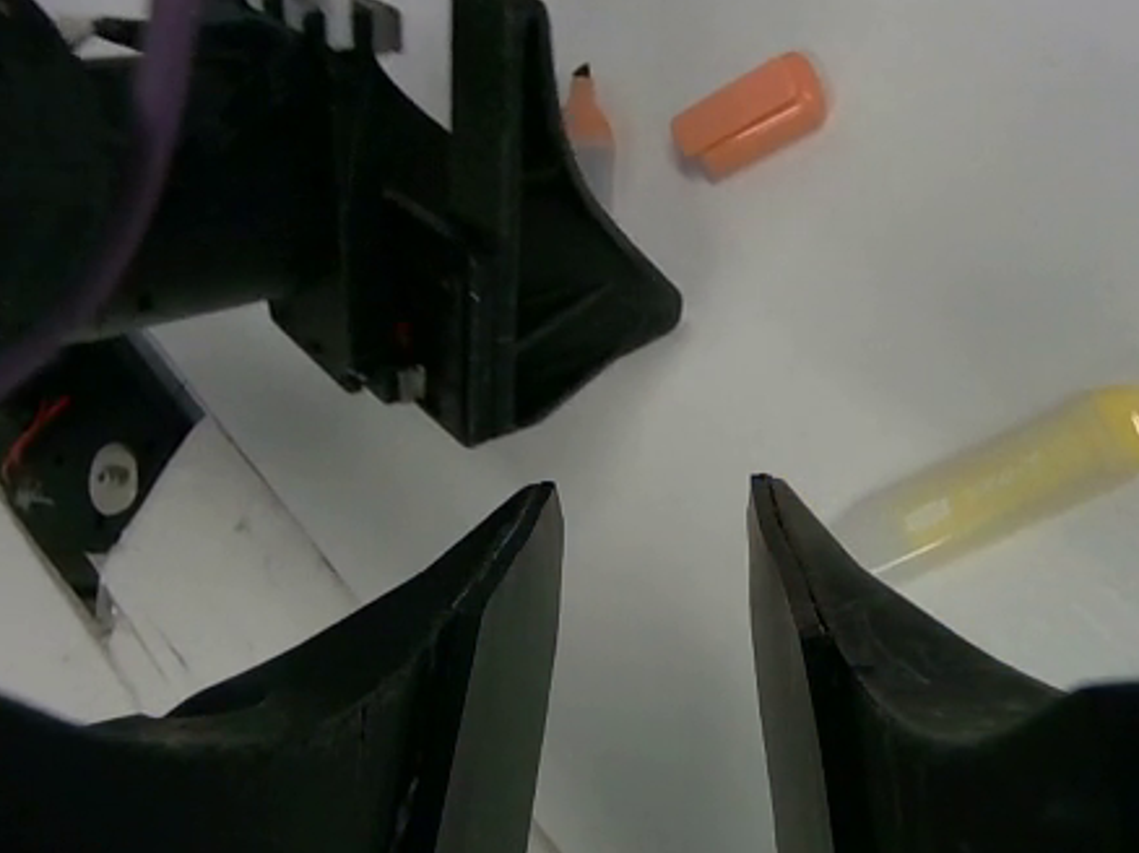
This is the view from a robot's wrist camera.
Query: How long is the orange cap at column 773, row 105 from one end to the other?
a. 0.05m b. 0.09m
Result: a. 0.05m
Query: Can you estimate how far the orange-tipped marker at column 589, row 128 is from the orange cap at column 773, row 105?
a. 0.04m b. 0.11m c. 0.07m
Result: c. 0.07m
Query: From this vantage point, how far off is the orange cap at column 773, row 105?
a. 0.30m b. 0.19m c. 0.78m d. 0.48m
Result: a. 0.30m
Query: Teleop here, how wide is the orange cap at column 773, row 105 so I can set the jaws?
a. 0.04m b. 0.11m c. 0.02m d. 0.07m
Result: c. 0.02m
Query: What's the z-distance of the orange-tipped marker at column 589, row 128 from the camera?
a. 0.33m b. 0.22m
Result: a. 0.33m
